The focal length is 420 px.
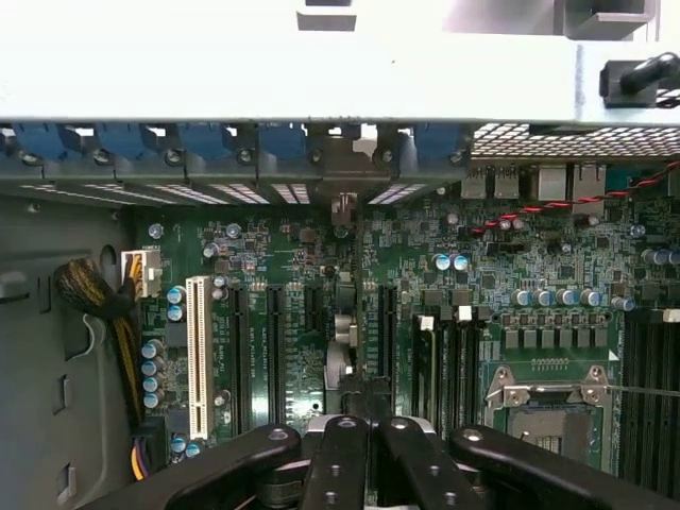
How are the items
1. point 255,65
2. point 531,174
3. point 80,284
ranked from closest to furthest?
point 255,65 → point 80,284 → point 531,174

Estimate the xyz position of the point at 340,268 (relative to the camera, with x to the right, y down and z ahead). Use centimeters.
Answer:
(0.1, 0.4, 23.0)

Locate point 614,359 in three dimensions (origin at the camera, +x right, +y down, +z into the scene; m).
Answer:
(0.160, 0.058, 0.239)

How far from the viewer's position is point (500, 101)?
0.265 ft

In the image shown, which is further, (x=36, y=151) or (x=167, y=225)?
(x=167, y=225)

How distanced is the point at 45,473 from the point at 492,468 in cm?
16.7

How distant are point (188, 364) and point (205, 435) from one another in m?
0.04

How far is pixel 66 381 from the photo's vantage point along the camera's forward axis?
0.17 metres

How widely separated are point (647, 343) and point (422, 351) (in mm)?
132

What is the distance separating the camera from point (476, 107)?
0.08 meters

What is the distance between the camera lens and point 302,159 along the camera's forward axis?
12.0cm

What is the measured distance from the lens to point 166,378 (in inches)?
8.93

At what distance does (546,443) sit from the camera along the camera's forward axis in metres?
0.24

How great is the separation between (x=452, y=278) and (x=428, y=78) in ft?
0.55

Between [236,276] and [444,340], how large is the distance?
11.9cm

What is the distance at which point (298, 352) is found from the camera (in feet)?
0.76

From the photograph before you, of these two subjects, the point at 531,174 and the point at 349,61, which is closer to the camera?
the point at 349,61

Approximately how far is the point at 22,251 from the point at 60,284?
0.056 feet

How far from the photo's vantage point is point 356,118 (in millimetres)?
80

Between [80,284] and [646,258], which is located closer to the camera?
[80,284]

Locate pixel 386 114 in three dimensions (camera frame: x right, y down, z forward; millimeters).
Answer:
(9, -28, 80)

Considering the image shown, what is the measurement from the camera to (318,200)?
0.634 feet

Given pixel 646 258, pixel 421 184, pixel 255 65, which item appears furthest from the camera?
pixel 646 258
